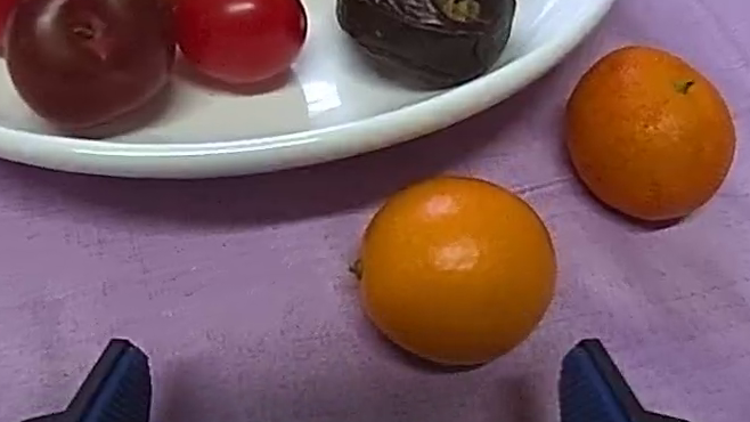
Query: Suppose the orange located at (455,266) and the cherry tomato located at (239,23) swapped spots. In the image, which side of the cherry tomato located at (239,23) would the orange located at (455,266) then be on: left or right?
Result: Left
Query: For the cherry tomato located at (239,23) to be deleted by the crop, which half of the frame should be trimmed off, right or left?
Result: Left
